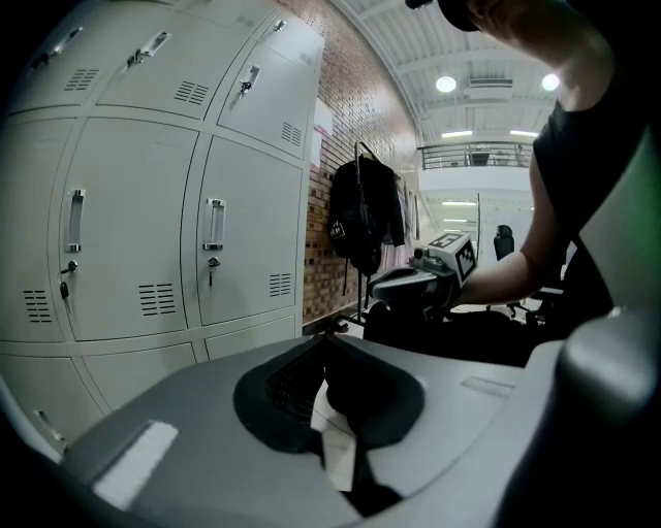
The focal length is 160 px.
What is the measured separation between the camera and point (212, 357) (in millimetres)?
315

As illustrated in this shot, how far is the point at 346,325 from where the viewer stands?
5.095 ft
